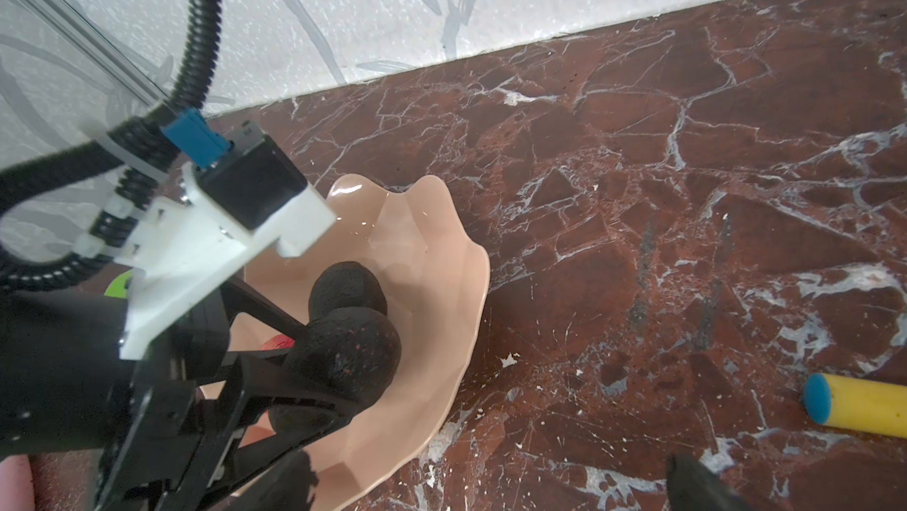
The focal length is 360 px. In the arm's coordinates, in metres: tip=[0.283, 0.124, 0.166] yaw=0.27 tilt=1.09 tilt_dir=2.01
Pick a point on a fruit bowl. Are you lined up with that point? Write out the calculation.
Fruit bowl: at (399, 233)
Spot straight below the gripper: (561, 498)
Gap right in the picture ≈ -0.116 m
Gap up in the picture ≈ 0.194 m
Picture right, in the arm's axes = (cos(yaw), sin(yaw)) = (cos(0.27), sin(0.27)) = (0.964, 0.267)
Picture up, in the arm's axes = (-sin(yaw), cos(yaw)) = (-0.267, 0.964)
Move = gap right × picture right + gap up × picture up = -0.116 × (0.964, 0.267) + 0.194 × (-0.267, 0.964) = (-0.164, 0.156) m
Target = tip + move = (0.283, 0.124) + (-0.164, 0.156) = (0.119, 0.280) m
Length of the move = √((-0.164)² + 0.156²) = 0.226 m
Lined up (within 0.02 m)? 0.226 ≥ 0.02, so no
